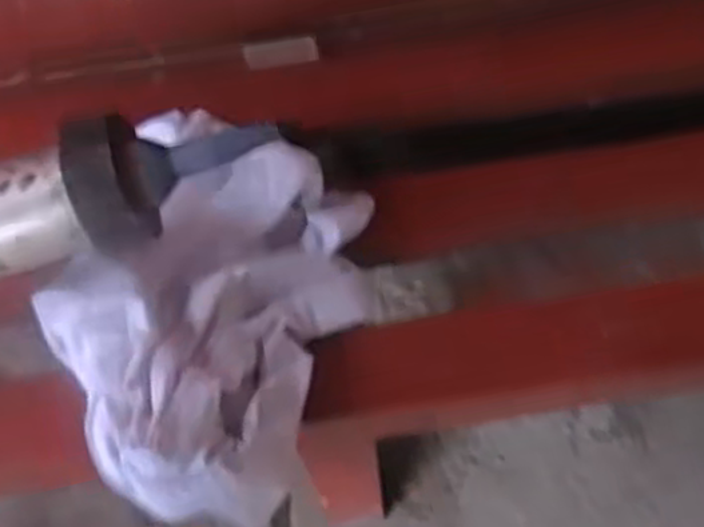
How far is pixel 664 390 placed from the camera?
56.7cm

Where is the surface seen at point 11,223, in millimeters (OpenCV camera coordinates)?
(-162, -19, 461)

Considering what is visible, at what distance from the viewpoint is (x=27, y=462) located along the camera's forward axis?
23.05 inches

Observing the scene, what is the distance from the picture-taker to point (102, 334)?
0.486 metres

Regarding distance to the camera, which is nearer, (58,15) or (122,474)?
(122,474)

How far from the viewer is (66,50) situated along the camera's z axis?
63.4cm

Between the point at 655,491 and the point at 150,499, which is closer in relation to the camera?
the point at 150,499

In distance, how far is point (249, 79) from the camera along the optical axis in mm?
641

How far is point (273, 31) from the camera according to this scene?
0.639m

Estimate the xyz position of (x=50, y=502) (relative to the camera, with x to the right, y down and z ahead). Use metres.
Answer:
(-0.282, 0.223, 0.921)

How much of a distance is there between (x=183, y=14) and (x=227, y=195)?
0.174 m

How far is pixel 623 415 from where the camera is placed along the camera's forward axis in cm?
92.2

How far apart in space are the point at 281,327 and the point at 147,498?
109 mm

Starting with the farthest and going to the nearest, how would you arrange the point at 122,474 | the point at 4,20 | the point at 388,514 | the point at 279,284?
the point at 388,514 > the point at 4,20 > the point at 279,284 > the point at 122,474

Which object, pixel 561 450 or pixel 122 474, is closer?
pixel 122 474

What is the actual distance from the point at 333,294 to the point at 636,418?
19.26 inches

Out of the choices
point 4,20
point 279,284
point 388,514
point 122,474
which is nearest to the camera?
point 122,474

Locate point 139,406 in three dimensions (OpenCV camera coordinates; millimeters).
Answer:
(-100, 67, 462)

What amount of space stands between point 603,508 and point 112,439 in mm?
573

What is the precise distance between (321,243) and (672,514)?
0.542m

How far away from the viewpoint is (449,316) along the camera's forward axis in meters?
0.545

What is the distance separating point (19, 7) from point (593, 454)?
631mm

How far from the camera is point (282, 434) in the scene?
1.653ft
